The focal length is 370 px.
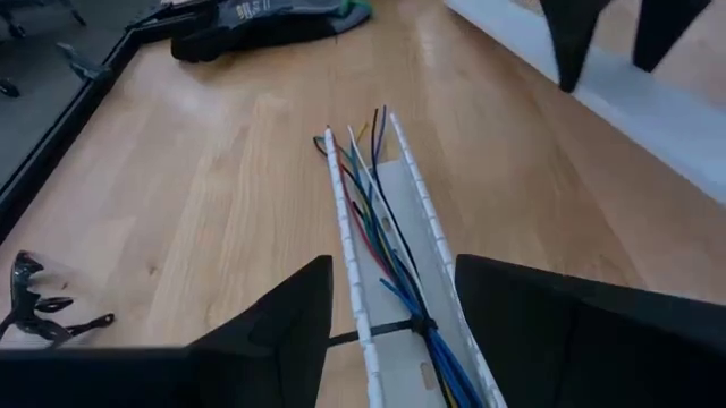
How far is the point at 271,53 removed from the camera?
44.9 cm

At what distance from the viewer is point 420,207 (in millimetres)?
256

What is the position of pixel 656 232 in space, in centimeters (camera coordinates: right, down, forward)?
(17.2, 1.5, 21.5)

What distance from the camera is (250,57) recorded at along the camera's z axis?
455mm

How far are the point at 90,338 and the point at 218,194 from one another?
132 millimetres

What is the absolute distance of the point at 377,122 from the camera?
32.8 cm

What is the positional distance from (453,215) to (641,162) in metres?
0.135

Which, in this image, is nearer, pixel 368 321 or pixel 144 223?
pixel 368 321

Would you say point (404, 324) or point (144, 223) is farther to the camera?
point (144, 223)

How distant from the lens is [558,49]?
0.233 metres

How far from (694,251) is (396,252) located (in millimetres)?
168

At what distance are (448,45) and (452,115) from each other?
11.6cm

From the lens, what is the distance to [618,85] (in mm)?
231

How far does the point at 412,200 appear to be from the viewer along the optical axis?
0.265m

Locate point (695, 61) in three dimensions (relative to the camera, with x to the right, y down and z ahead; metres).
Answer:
(0.276, -0.121, 0.304)

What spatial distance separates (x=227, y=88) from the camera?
1.365 feet

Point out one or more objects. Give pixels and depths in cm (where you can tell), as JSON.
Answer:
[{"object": "black ziptie", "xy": [380, 332], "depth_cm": 20.6}, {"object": "cables", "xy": [380, 215]}]
